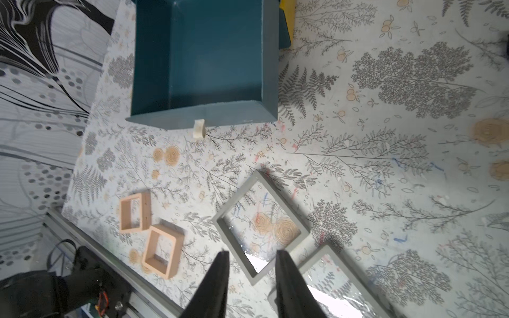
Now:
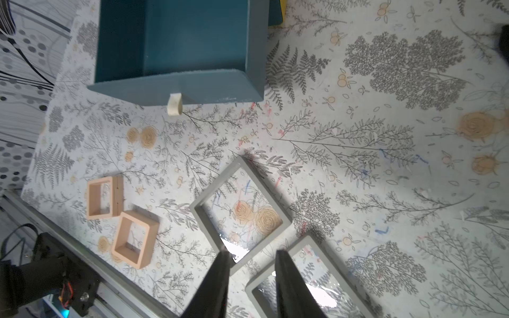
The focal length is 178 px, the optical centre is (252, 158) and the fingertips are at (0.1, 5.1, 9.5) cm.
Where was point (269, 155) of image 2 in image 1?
[285, 168]
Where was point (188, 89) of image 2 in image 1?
[211, 116]
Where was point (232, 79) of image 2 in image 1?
[249, 107]
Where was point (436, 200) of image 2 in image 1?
[455, 207]
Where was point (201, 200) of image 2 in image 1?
[222, 213]
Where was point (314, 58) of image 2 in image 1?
[322, 75]
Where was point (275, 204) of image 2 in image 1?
[292, 215]
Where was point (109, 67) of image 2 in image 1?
[142, 99]
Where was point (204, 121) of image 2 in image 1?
[222, 139]
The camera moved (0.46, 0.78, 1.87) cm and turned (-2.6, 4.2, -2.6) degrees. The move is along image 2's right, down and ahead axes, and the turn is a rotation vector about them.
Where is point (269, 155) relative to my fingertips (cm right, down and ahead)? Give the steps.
In image 1: (285, 168)
Lens distortion: small
Corrected for the turn = (285, 168) rotated by (2.6, -4.2, 2.6) degrees = (271, 161)
Shift in y = 161 − 155 = 6 px, too small to triangulate
Depth ≈ 25.7 cm
Right of the camera ≈ 2.6 cm
Down from the camera ≈ -0.5 cm
Offset = (right, down, depth) − fingertips = (2.6, -0.5, 25.7) − (0.1, 5.1, 9.5) = (2.5, -5.6, 16.2) cm
Between the fingers? no
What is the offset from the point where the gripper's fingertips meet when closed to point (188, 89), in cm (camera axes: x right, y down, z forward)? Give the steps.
In image 1: (211, 116)
Lens distortion: small, but non-square pixels can throw off triangulation
Depth ≈ 17.7 cm
Right of the camera ≈ -6.3 cm
Down from the camera ≈ -6.4 cm
Offset = (right, down, depth) − fingertips = (-6.3, -6.4, 17.7) − (0.1, 5.1, 9.5) = (-6.4, -11.5, 8.2) cm
Between the fingers? no
